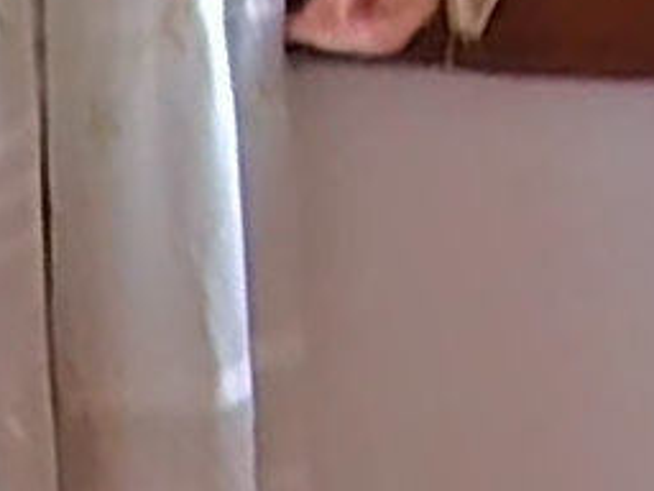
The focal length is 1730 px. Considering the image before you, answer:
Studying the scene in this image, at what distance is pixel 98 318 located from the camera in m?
0.776

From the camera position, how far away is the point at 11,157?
0.748 metres

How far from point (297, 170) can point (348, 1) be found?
9.1cm

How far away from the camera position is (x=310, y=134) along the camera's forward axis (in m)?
0.843

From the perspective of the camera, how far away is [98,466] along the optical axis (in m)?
0.787

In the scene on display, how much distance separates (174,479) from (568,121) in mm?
282

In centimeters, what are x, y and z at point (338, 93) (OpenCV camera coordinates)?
(0.6, -7.5, 84.6)

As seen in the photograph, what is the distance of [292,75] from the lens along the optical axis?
829 millimetres

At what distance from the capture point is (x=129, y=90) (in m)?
0.748

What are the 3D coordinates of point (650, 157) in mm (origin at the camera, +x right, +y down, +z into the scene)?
(164, -45, 885)

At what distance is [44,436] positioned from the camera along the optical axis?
782mm

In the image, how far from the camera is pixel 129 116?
0.750 meters

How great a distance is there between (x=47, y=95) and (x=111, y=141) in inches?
1.67

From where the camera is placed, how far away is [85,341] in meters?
0.783

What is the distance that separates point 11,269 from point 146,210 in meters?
0.065

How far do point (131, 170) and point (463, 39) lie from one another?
0.173 meters

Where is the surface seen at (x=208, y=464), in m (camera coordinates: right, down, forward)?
(-0.052, 0.094, 0.756)
